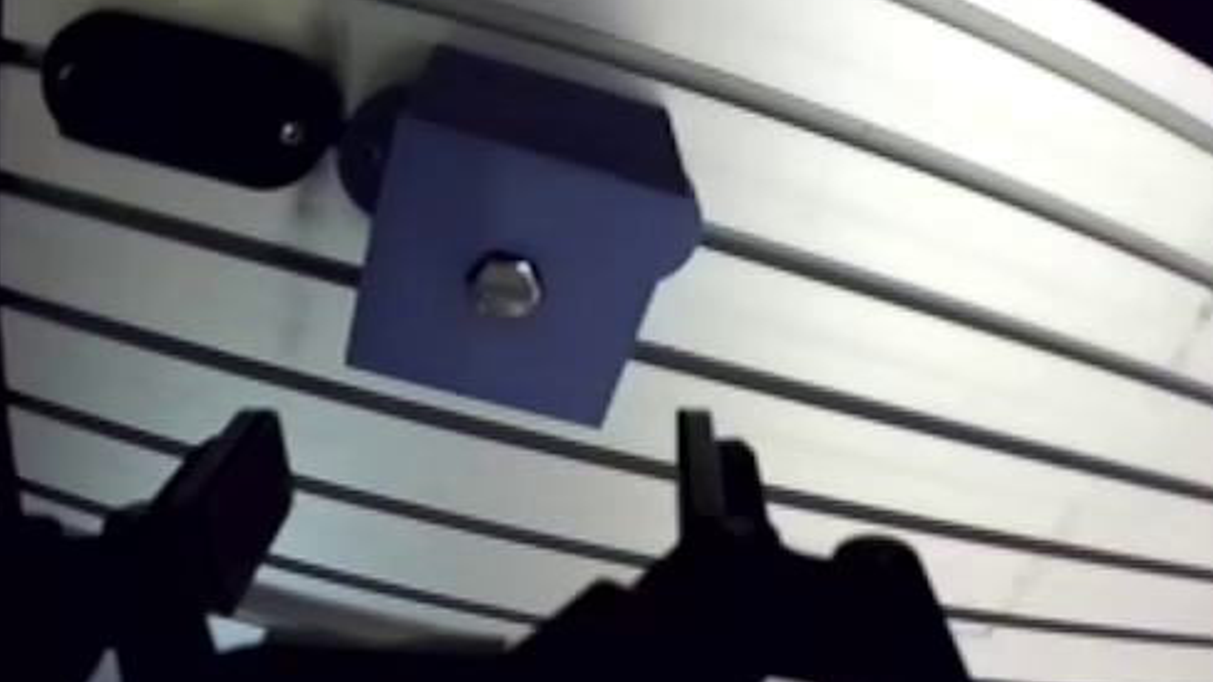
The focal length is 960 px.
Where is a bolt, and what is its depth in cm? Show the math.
Location: (507, 288)
Edges: (470, 285), (539, 285)
Size in the image = 539 − 470 = 69 px
Actual size ≈ 1.8 cm
Distance from the camera = focal length × actual size / size in the image = 960 × 1.8 / 69 = 25.0 cm
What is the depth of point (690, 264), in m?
0.320
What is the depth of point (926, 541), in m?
0.401
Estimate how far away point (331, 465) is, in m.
0.360
